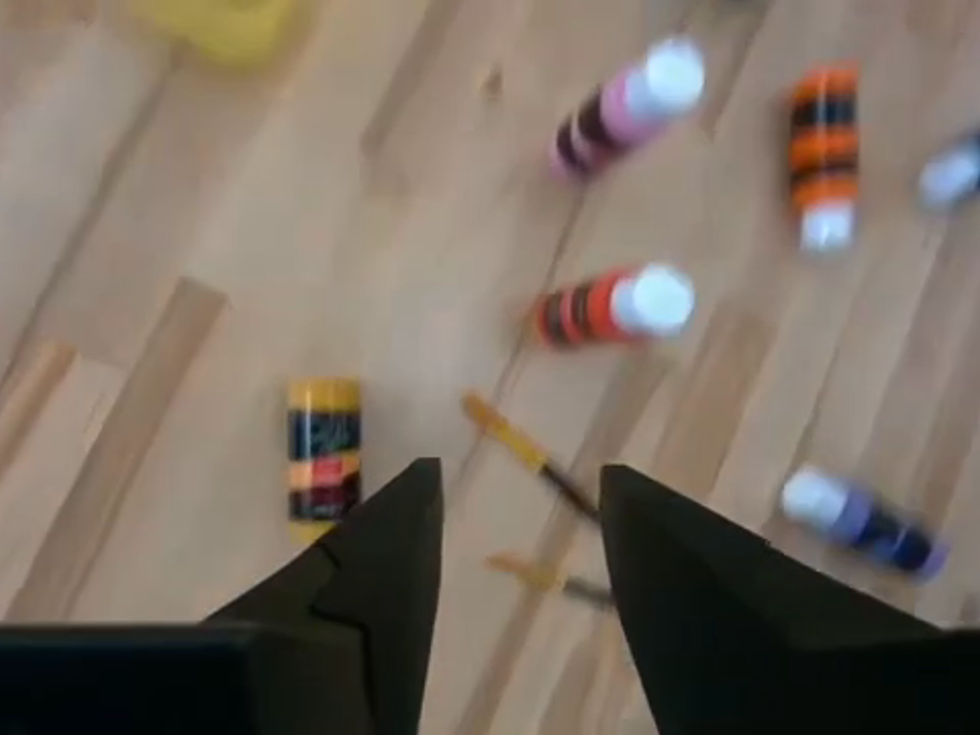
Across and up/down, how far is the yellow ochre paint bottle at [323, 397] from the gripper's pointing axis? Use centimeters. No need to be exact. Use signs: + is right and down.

(-7, 5)

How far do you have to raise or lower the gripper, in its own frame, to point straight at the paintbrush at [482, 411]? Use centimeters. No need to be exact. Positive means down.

8

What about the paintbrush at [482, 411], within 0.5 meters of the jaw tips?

Yes

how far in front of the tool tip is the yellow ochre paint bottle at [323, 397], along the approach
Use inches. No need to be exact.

7

